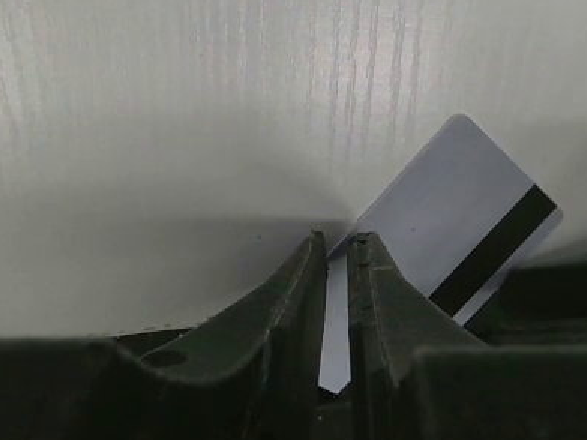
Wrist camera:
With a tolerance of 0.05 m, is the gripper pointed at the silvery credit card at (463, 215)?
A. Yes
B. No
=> A
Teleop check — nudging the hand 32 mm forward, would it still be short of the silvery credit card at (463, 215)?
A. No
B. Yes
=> A
